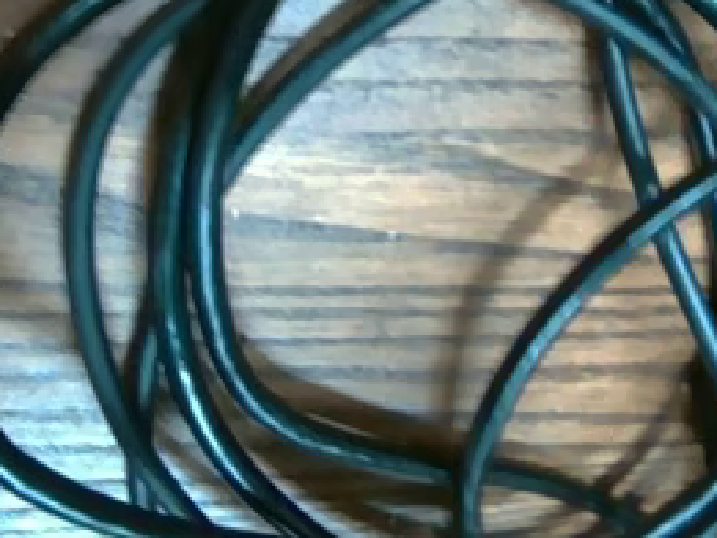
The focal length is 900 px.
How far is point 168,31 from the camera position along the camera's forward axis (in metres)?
0.116

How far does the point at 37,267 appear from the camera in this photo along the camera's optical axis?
123 mm

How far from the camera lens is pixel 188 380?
0.127m

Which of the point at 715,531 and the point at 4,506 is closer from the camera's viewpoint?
the point at 4,506

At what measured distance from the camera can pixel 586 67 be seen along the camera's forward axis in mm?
137

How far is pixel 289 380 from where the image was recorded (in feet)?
0.457

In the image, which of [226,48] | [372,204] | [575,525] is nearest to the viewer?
[226,48]

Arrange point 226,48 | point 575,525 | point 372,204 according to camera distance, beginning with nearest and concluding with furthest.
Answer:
1. point 226,48
2. point 372,204
3. point 575,525

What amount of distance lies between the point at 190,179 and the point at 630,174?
0.070 meters

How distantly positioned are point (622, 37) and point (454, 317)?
5.0cm

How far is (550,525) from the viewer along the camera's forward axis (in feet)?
0.542

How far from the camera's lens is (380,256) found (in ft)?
0.449

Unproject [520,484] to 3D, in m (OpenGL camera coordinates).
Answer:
(0.029, -0.038, -0.157)

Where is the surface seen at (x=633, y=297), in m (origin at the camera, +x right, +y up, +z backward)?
(0.048, -0.005, -0.154)

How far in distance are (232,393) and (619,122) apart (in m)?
0.072

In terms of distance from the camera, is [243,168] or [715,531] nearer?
[243,168]

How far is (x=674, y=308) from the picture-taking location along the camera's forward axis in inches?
6.19

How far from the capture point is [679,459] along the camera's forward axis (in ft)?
0.558

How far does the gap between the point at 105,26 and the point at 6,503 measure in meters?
0.070

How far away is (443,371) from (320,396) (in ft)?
0.069

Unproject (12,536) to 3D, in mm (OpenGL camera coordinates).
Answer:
(-51, -39, -135)

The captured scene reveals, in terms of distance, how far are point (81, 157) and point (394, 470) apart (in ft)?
0.229

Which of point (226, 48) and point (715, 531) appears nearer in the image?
point (226, 48)
